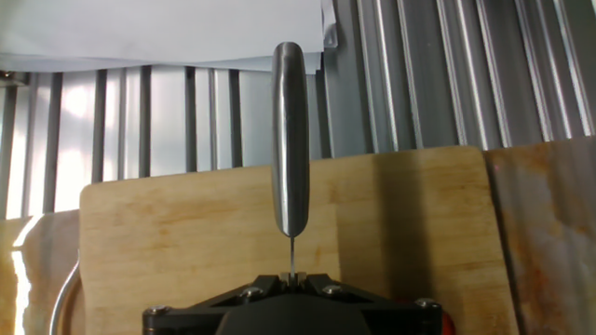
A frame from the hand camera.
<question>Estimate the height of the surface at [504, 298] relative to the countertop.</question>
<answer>~1.7 cm</answer>
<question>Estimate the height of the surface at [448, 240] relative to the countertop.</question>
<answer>~1.8 cm</answer>
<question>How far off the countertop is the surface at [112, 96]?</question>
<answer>~0.0 cm</answer>
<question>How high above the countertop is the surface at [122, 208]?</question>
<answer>~2.0 cm</answer>
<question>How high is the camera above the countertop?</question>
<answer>~36.2 cm</answer>
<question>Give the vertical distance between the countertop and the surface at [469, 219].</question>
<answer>~1.8 cm</answer>
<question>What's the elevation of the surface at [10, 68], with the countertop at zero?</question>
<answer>~1.7 cm</answer>
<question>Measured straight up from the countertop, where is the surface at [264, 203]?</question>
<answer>~1.9 cm</answer>
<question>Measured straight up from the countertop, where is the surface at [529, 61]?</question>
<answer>~0.0 cm</answer>
